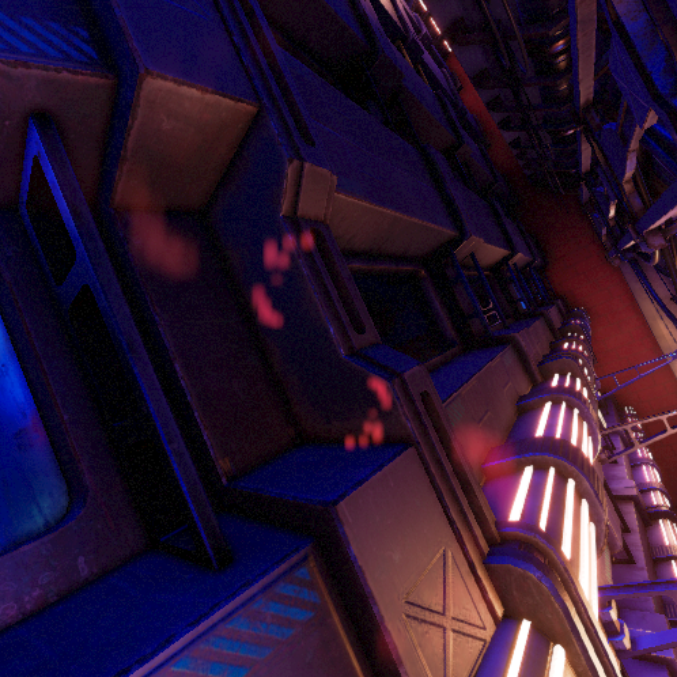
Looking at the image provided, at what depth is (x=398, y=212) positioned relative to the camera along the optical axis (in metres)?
4.23

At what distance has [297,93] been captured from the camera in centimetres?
218

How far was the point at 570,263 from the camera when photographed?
1924 cm

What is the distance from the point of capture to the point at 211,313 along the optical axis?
6.33ft

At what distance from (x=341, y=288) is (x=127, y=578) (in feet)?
4.65

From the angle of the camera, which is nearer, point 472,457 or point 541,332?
point 472,457

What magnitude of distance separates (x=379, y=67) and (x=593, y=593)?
7.08 meters

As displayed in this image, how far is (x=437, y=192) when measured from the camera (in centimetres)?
616

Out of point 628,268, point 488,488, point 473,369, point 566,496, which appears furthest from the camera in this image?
point 628,268

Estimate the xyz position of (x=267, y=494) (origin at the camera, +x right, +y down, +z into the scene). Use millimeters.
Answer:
(-248, 542, 1481)

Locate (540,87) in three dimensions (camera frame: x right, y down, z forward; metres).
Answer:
(4.27, -5.29, 9.53)

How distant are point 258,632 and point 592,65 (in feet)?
23.6

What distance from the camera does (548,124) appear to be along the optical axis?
37.0ft

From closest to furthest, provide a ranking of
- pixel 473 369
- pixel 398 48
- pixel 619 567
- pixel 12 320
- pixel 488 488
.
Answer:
1. pixel 12 320
2. pixel 488 488
3. pixel 473 369
4. pixel 619 567
5. pixel 398 48

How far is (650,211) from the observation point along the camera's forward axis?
18.2 ft

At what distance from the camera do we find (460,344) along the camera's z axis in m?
5.98

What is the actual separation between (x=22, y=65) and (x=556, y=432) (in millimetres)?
4011

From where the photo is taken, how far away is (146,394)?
4.43 feet

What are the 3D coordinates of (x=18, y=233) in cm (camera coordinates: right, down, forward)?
(-122, -40, 165)

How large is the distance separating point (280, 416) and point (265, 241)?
791 millimetres

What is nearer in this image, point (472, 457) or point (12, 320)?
point (12, 320)

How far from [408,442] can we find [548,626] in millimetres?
846

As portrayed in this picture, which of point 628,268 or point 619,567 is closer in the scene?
point 619,567
